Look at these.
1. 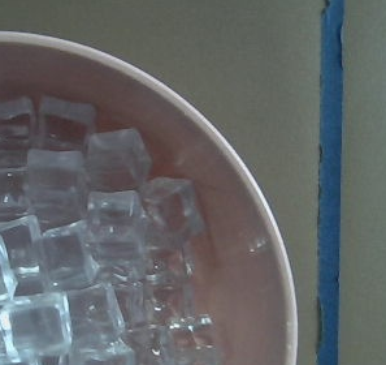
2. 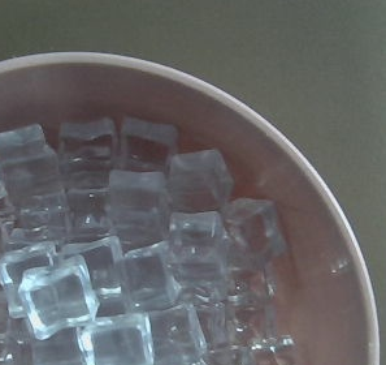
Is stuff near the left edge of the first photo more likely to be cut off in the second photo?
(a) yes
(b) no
(b) no
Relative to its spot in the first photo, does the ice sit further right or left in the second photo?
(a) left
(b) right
(b) right
